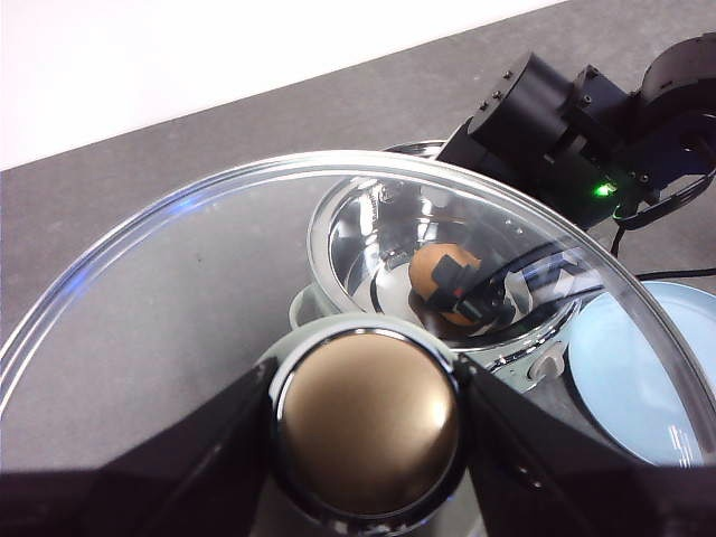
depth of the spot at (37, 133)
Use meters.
0.725 meters
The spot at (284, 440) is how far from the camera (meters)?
0.104 meters
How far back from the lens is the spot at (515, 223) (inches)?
7.8 inches
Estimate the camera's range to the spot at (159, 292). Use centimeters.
58.4 centimeters
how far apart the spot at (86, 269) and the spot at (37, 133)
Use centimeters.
69.5 centimeters
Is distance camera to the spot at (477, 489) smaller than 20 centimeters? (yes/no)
Yes
